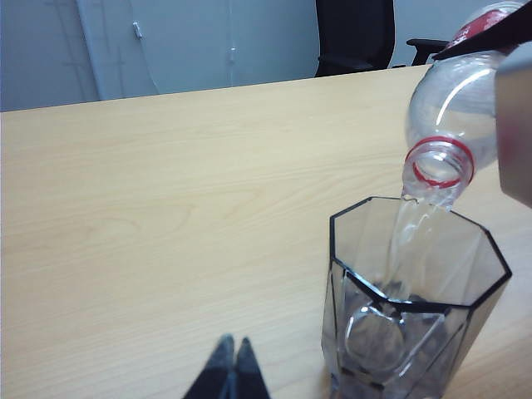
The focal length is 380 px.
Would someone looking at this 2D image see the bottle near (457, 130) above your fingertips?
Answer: yes
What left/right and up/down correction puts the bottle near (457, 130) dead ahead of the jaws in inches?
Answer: right 4.0 inches, then up 0.7 inches
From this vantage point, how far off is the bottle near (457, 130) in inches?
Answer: 7.6 inches
